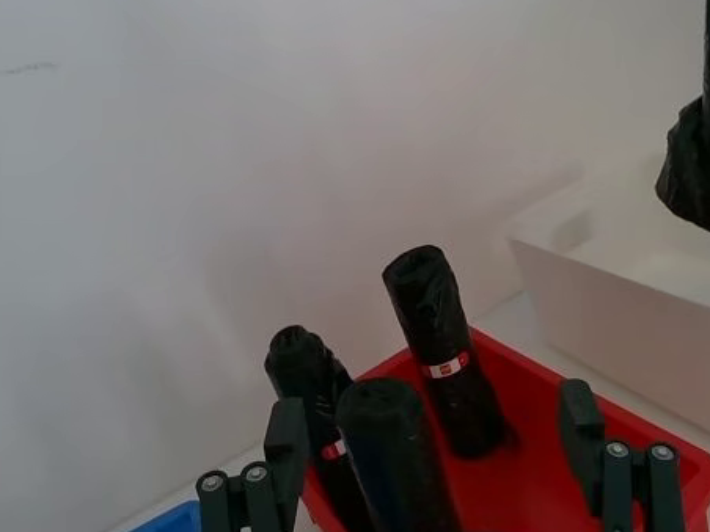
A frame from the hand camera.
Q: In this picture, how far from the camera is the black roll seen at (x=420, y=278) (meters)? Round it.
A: Roughly 0.39m
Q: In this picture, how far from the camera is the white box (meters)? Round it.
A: Roughly 0.37m
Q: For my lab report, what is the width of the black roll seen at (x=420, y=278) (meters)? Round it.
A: Roughly 0.04m
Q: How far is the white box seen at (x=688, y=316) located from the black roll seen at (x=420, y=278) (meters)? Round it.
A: Roughly 0.16m
